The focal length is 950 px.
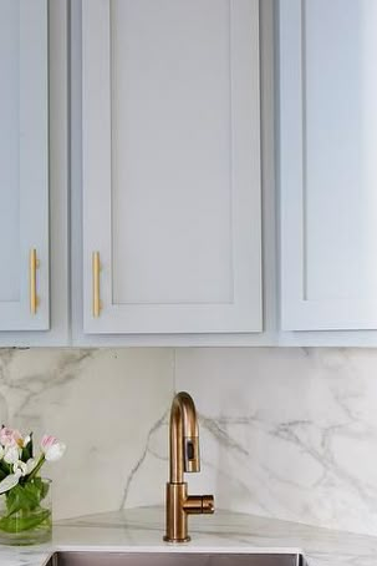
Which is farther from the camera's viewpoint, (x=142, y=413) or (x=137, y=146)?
(x=142, y=413)

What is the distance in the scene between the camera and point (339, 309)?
1.77 metres

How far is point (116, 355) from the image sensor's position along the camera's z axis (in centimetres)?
239

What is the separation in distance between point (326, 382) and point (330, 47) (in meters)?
0.76

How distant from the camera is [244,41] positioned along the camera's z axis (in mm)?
1907

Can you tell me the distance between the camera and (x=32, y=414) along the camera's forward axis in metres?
2.23

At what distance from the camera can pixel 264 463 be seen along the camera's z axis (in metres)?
2.32

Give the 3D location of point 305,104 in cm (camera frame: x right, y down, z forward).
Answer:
(22, -34, 186)

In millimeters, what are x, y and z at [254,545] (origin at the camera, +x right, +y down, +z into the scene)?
(139, 552, 1996)

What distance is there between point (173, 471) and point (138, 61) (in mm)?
853

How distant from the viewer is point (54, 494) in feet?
7.41

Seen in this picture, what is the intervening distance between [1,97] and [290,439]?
1.03 m

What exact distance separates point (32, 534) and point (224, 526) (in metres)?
0.46

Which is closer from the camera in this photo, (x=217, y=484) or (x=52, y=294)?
(x=52, y=294)

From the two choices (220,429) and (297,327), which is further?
(220,429)

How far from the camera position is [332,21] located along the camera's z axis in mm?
1825

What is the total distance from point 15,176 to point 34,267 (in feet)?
0.60

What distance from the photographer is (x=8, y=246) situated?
1854 mm

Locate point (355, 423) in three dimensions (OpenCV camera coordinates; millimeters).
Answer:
(371, 312, 2126)

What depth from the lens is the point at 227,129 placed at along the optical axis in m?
1.90

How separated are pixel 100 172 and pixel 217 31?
0.36 meters
